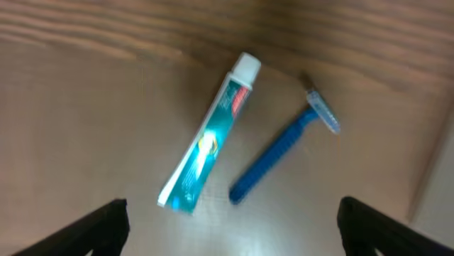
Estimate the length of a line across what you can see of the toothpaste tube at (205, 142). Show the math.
True size ≈ 14.6 cm
Opposite edges: (173, 208), (249, 55)
Size in the image = √((249 - 173)² + (208 - 55)²) = 171 px
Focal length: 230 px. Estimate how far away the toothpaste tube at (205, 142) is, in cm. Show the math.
Depth = focal length · true size / size in the image = 230 · 14.6 / 171 = 19.6 cm
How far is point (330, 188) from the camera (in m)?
0.206
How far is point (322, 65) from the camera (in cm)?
19.8
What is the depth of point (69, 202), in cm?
21.0
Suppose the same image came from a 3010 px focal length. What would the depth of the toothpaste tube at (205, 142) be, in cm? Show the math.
Depth = focal length · true size / size in the image = 3010 · 14.6 / 171 = 257.0 cm
